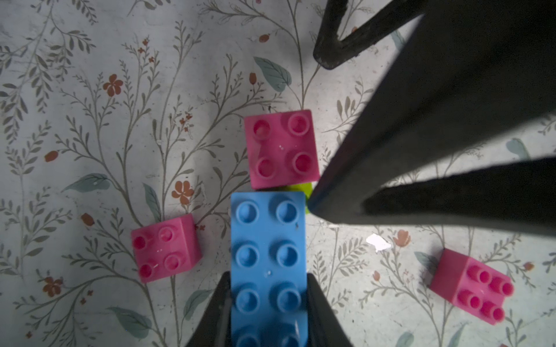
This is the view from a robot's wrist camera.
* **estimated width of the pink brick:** 1.2 inches
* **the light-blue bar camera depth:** 3.2 inches
